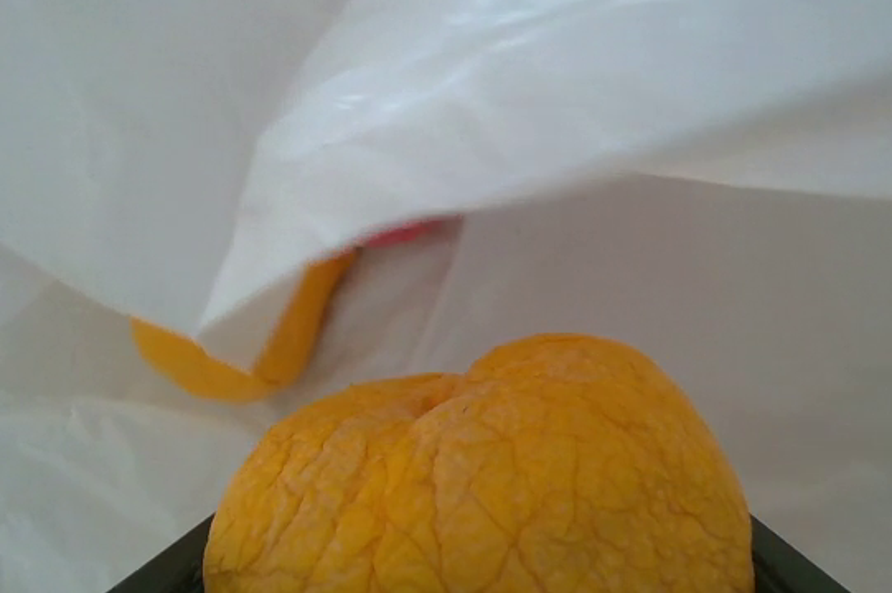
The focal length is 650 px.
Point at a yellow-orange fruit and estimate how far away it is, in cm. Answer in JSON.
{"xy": [482, 522], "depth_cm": 6.5}
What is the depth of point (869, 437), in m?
0.153
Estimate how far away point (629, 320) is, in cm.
19.0
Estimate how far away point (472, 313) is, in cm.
21.9
